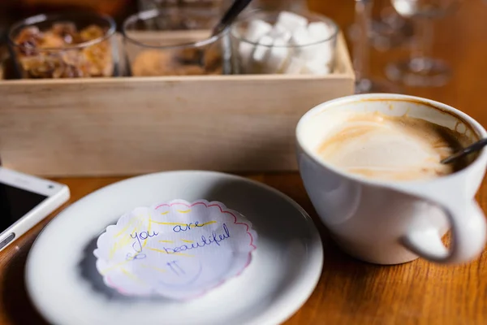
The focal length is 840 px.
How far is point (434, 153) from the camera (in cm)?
46.3
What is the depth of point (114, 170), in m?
0.57
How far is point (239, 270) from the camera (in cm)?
44.5
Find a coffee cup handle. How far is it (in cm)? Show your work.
Pixel: (460, 232)
Edge pixels: (411, 251), (485, 223)
Size in the image = √((485 - 411)² + (251 - 223)²) = 79 px
Real size ≈ 3.8 cm
Depth = focal length · real size / size in the image = 840 · 3.8 / 79 = 40.4 cm
